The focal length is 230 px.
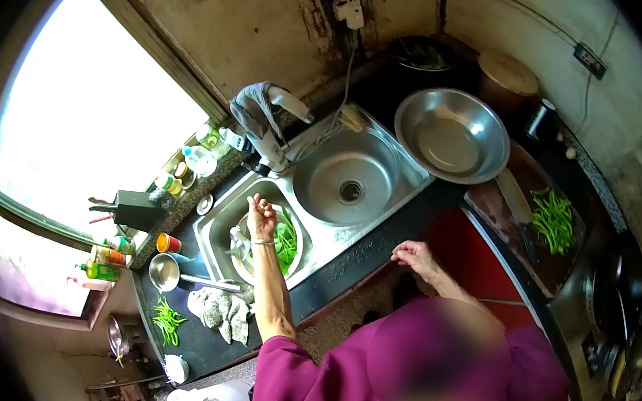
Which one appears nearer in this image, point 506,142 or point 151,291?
point 506,142

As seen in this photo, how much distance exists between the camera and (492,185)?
500 mm

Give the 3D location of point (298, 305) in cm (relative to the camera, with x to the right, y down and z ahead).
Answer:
(-6.6, 28.4, 57.4)

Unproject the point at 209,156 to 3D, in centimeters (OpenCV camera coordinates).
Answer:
(-39.2, -16.0, 72.6)

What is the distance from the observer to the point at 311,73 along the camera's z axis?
681 millimetres

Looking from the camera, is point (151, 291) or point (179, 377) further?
point (151, 291)

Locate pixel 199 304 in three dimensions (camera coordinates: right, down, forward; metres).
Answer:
(-0.394, 0.319, 0.601)

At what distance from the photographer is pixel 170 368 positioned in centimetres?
53.0

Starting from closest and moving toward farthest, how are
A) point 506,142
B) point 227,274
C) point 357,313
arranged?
1. point 506,142
2. point 227,274
3. point 357,313

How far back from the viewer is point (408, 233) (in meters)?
0.580

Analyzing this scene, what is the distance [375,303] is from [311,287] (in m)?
0.837

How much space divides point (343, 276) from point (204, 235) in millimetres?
534

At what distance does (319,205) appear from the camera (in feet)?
2.783

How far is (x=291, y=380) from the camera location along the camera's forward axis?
0.195 metres

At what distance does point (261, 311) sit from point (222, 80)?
23.57 inches

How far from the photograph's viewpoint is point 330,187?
2.841 ft

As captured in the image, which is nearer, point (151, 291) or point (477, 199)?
point (477, 199)

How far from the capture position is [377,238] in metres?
0.584

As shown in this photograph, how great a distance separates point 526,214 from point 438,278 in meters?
0.347

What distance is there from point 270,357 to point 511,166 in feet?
2.446

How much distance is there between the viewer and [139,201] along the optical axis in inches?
25.23

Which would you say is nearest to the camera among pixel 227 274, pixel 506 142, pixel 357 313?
pixel 506 142

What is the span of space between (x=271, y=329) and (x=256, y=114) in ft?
1.415
